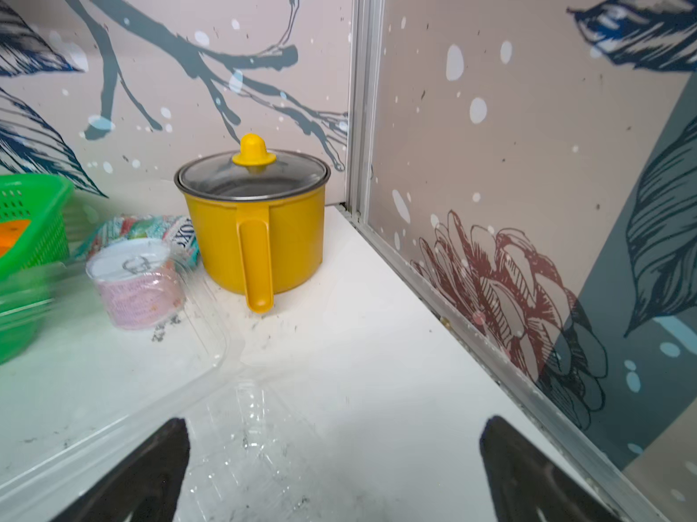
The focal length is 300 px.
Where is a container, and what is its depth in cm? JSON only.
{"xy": [253, 192], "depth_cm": 28.9}
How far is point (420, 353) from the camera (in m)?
0.297
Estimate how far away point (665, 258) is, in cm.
19.7
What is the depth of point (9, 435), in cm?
22.3
